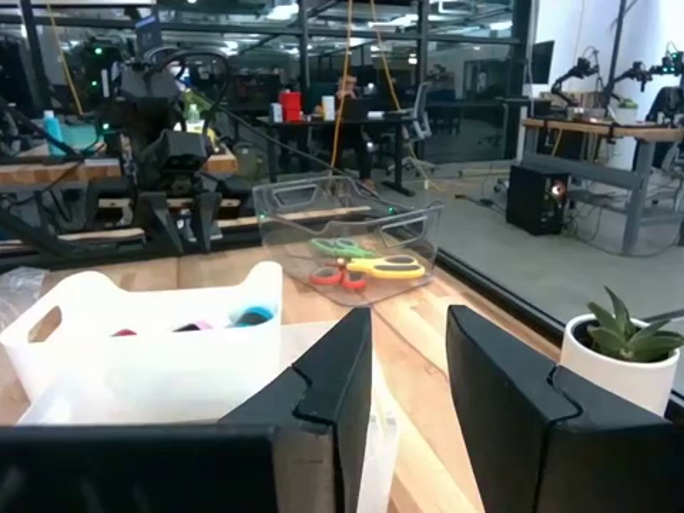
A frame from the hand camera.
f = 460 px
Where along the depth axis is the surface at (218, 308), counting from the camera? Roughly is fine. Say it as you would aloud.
forty-seven centimetres
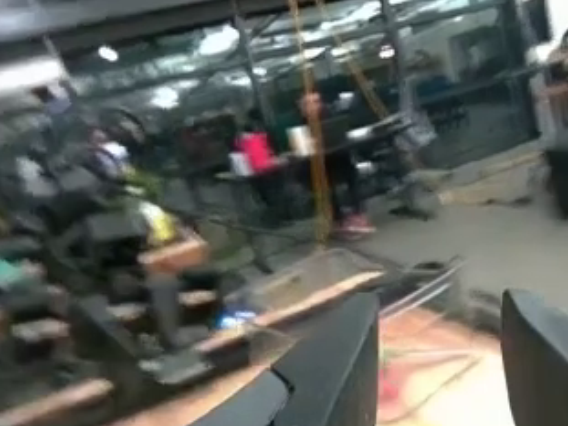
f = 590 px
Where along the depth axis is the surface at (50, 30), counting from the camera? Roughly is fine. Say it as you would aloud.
four hundred fifty-seven centimetres
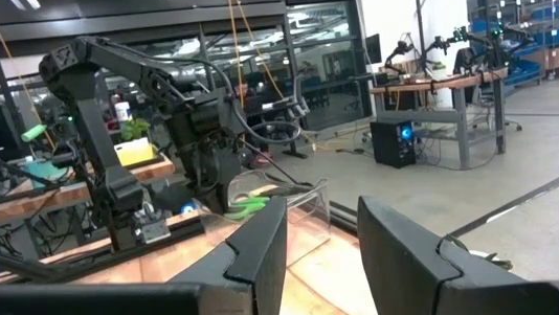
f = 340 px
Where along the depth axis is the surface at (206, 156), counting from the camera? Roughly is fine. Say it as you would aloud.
fifty-five centimetres
